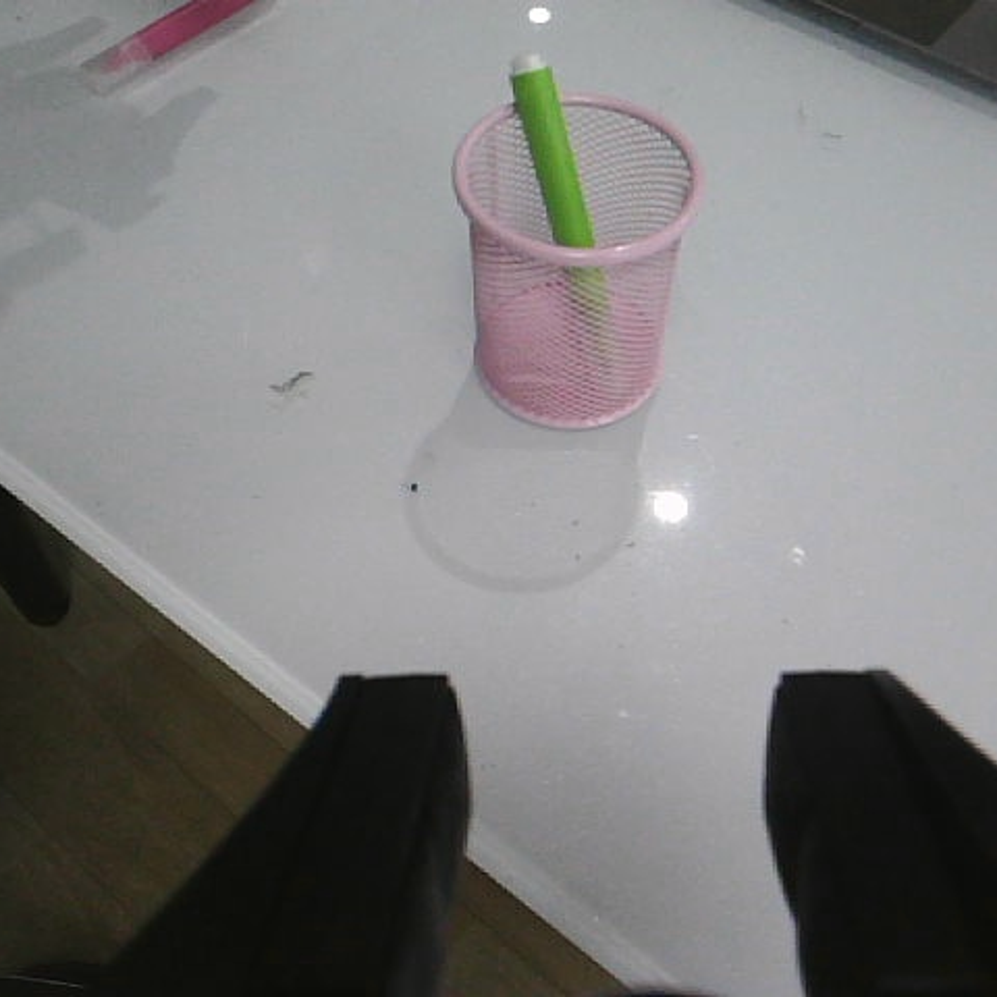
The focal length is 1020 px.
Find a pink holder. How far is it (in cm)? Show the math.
Pixel: (572, 320)
Opposite edges: (474, 274), (676, 250)
Apparent size = sqrt((676 - 474)^2 + (274 - 250)^2) = 203 px
Real size: about 7.3 cm
Depth = focal length * real size / apparent size = 1020 * 7.3 / 203 = 36.7 cm
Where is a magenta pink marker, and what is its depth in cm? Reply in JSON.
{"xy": [96, 67], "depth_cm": 53.4}
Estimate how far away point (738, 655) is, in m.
0.366
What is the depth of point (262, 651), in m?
0.359
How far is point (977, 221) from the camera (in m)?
0.505
